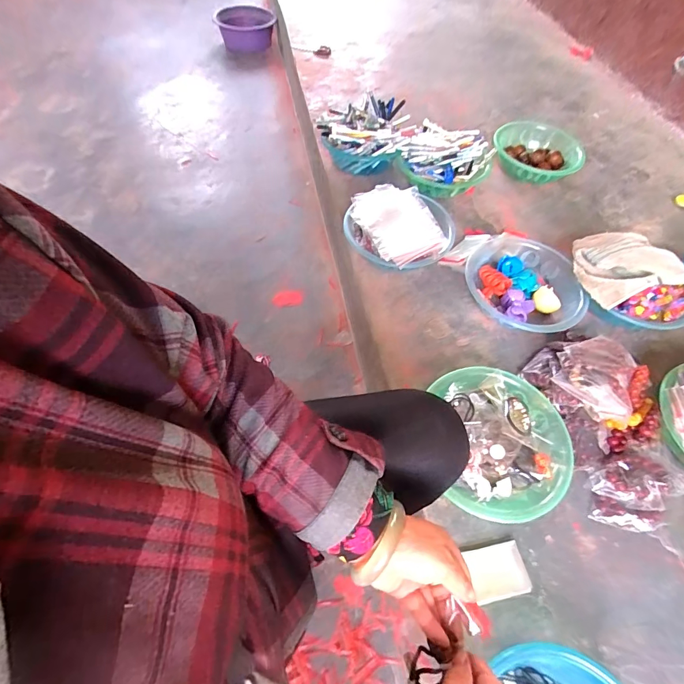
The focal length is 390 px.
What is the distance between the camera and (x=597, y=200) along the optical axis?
1.02 metres

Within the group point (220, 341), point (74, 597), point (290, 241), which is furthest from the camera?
point (290, 241)

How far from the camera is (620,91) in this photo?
1.37 m

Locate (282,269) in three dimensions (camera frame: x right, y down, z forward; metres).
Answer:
(-0.168, -0.208, 1.103)

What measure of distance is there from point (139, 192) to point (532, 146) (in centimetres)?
127.3

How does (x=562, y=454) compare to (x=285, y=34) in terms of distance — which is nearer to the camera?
(x=562, y=454)

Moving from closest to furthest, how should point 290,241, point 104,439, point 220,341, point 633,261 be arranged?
point 104,439
point 220,341
point 633,261
point 290,241

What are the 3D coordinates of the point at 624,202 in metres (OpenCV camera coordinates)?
(0.747, -0.369, 1.023)

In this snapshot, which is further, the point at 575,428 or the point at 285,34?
the point at 285,34

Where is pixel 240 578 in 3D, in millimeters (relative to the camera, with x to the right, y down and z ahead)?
(-59, 137, 224)

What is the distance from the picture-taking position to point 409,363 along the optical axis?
74.6 centimetres

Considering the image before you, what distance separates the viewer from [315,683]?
62.7cm

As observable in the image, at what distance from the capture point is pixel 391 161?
97.6cm

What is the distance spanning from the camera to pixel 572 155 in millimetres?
1016

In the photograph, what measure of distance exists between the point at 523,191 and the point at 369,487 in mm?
991

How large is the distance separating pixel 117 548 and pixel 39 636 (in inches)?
1.39

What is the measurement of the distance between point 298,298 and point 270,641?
0.84 meters

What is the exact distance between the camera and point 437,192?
96.0 cm

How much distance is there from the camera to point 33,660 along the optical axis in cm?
13.6

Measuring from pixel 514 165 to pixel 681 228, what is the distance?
0.44 m

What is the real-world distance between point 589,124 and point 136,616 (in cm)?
160.4

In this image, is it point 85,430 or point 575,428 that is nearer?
point 85,430

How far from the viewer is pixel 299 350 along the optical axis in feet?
3.12
